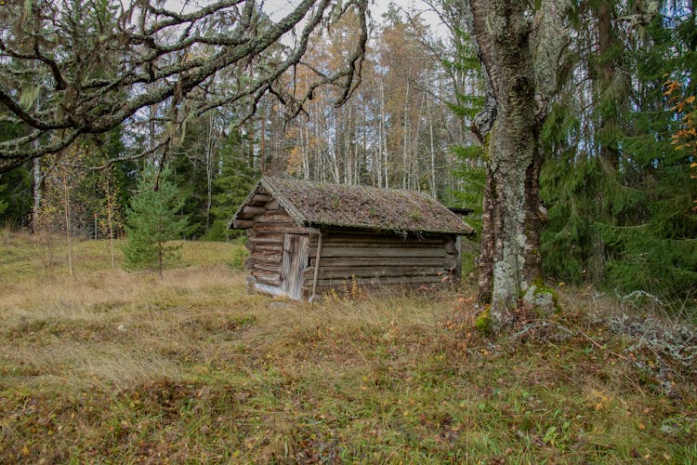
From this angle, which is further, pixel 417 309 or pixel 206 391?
pixel 417 309

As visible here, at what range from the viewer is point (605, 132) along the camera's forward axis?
26.9ft

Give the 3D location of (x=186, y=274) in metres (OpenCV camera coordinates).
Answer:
(-6.93, 1.81, 16.73)

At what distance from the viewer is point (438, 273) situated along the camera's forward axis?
10.2 metres

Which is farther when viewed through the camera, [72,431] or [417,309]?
[417,309]

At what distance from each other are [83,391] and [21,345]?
3.56m

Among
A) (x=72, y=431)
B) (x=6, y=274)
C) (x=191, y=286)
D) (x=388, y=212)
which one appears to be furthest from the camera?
(x=6, y=274)

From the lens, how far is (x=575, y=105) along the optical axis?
8852 mm

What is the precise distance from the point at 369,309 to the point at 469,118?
5.69 meters

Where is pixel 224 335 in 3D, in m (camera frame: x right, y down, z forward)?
(-2.21, 1.83, 6.96)

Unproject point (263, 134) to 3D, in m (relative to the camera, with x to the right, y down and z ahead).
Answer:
(-4.48, -5.17, 20.64)

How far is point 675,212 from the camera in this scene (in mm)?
6969

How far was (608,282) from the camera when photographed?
852 cm

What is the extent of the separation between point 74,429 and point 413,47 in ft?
66.5

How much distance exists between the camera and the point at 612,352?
3836mm

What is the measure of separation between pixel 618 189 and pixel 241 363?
26.4ft

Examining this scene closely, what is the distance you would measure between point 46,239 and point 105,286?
17.5 ft

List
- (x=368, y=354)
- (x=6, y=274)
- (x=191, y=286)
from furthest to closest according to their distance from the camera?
(x=6, y=274), (x=191, y=286), (x=368, y=354)

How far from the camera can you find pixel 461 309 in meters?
5.50

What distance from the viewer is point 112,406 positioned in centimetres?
381

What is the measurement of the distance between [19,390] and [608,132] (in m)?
10.5

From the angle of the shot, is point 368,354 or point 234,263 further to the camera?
point 234,263

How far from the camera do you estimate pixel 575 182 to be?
28.5 ft
